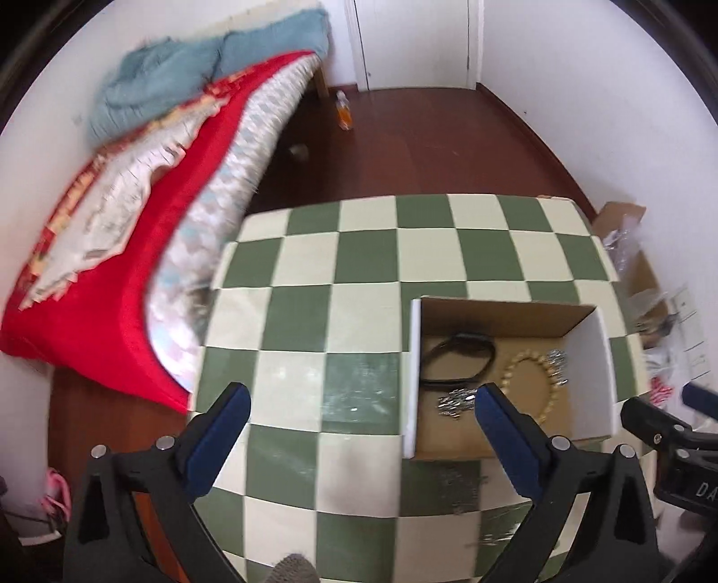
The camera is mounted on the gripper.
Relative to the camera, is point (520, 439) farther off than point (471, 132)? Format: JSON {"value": false}
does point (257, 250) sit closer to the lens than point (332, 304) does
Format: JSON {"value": false}
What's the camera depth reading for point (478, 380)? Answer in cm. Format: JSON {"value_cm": 23.8}
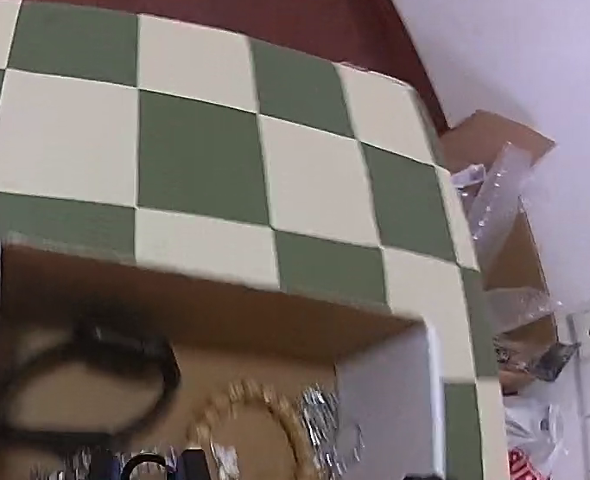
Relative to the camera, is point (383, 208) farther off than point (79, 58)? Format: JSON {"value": true}
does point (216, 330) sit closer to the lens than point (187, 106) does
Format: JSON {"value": true}
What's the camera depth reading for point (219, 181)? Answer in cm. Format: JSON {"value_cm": 29.1}
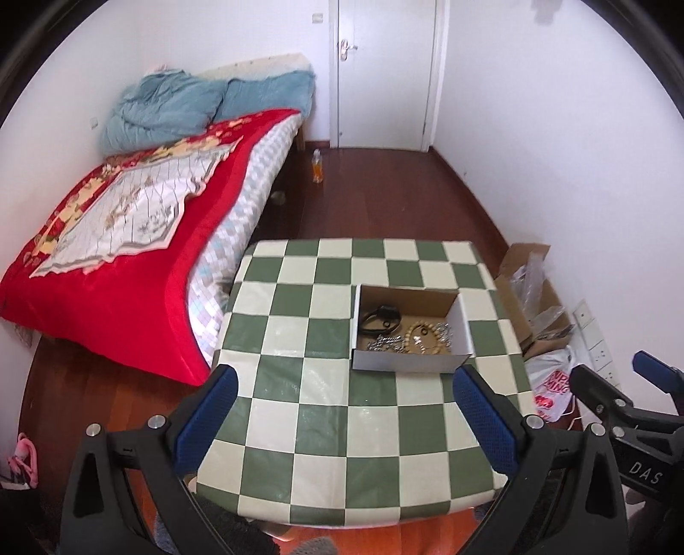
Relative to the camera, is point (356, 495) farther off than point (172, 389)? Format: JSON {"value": false}
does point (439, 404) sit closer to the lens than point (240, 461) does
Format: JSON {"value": false}
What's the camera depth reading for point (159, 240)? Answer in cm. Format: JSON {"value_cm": 52.6}
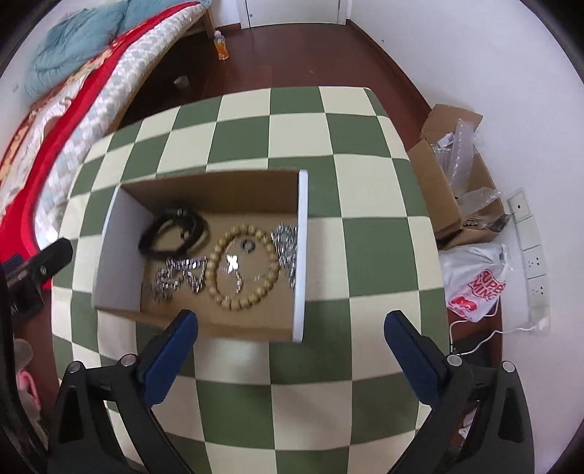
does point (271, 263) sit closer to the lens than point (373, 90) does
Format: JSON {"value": true}
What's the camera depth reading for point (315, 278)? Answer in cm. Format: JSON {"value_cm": 20.9}
